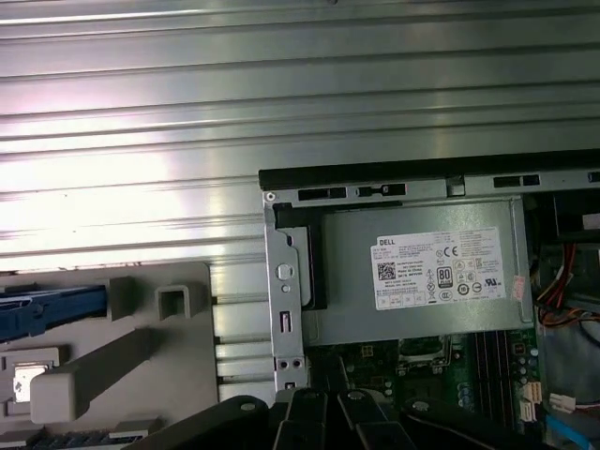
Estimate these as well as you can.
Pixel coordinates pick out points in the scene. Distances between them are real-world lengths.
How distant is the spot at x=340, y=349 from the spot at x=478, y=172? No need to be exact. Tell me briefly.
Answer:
Estimated: 21cm.
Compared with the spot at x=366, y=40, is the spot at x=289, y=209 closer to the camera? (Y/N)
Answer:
Y
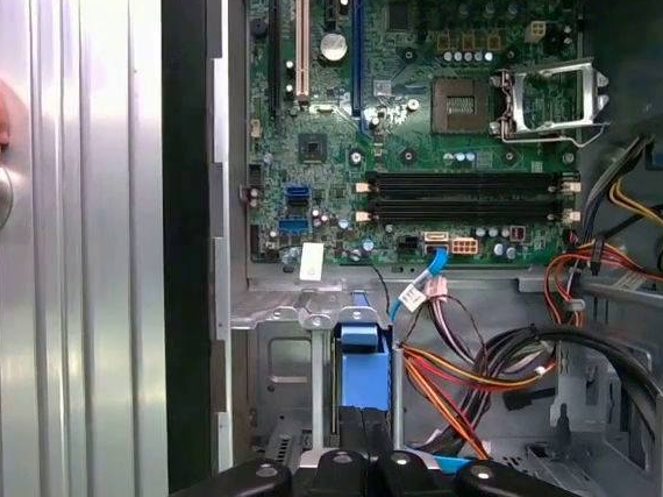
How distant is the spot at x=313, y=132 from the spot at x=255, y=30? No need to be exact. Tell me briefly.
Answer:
Estimated: 9cm.
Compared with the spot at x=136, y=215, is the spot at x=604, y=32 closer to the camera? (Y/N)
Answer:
Y
